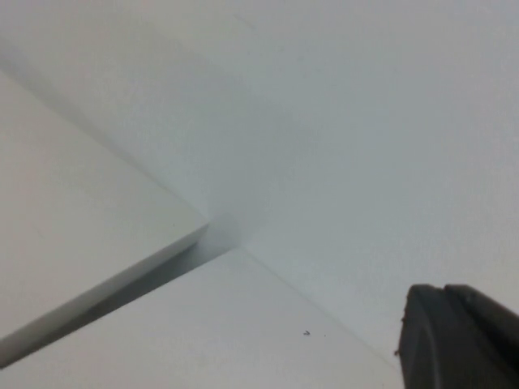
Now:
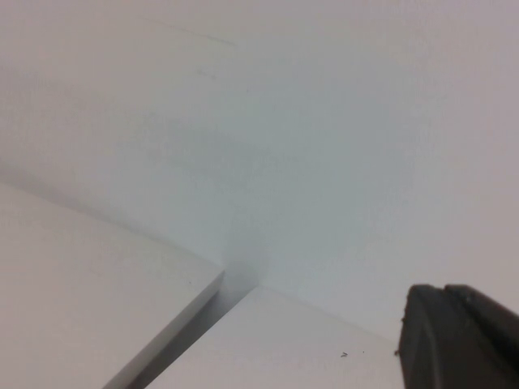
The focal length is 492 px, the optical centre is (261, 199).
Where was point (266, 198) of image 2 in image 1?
[270, 163]
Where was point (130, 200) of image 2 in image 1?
[131, 129]
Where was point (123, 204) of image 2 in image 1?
[124, 132]
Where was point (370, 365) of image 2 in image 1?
[329, 349]
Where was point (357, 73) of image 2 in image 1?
[397, 61]
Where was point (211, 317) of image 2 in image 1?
[182, 265]
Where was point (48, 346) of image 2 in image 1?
[20, 247]
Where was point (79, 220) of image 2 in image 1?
[74, 135]
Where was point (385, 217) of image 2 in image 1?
[383, 211]
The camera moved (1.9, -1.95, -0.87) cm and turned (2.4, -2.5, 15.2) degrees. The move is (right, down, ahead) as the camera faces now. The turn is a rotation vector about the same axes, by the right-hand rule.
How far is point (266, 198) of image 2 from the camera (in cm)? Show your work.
Same point in image 1: (270, 163)
Lens distortion: small
With the camera's turn undone = (270, 163) rotated by (-2.4, 2.5, -15.2) degrees = (284, 179)
Shift in y = 179 - 198 = -19 px
Pixels from centre = 179 - 199 = -20 px
Depth = (focal length * move down - pixels from centre * move ahead) / shift = (492 * (-1.95) - (-20) * (-0.87)) / (-19) = (-959.4 - 17.4) / (-19) = -976.8 / (-19) = 51.4 cm
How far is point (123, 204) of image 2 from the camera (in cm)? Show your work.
Same point in image 1: (124, 132)
Lens distortion: small
With the camera's turn undone = (124, 132) rotated by (-2.4, 2.5, -15.2) degrees = (137, 188)
Shift in y = 188 - 204 = -16 px
Pixels from centre = 188 - 199 = -11 px
Depth = (focal length * move down - pixels from centre * move ahead) / shift = (492 * (-1.95) - (-11) * (-0.87)) / (-16) = (-959.4 - 9.57) / (-16) = -968.97 / (-16) = 60.6 cm
